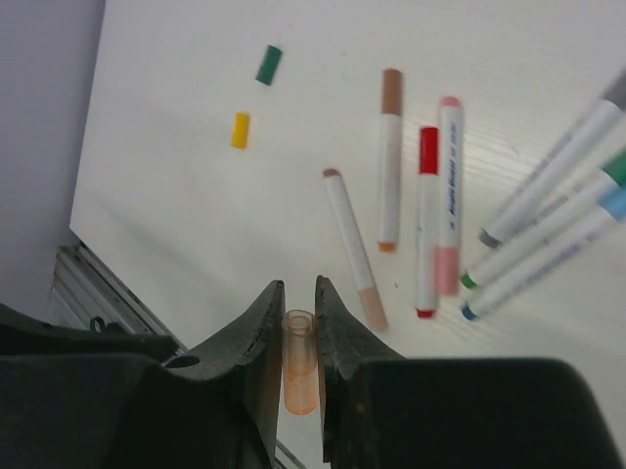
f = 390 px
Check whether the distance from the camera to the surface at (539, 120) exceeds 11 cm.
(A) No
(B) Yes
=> B
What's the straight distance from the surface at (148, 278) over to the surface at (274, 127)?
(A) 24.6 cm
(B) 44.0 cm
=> A
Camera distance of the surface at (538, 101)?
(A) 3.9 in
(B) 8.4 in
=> B
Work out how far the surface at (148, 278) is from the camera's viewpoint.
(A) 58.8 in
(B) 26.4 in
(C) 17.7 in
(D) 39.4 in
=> C
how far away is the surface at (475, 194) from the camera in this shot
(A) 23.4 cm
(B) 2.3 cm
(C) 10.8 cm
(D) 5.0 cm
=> A
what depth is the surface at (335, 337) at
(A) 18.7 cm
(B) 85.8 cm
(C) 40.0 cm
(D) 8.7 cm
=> D
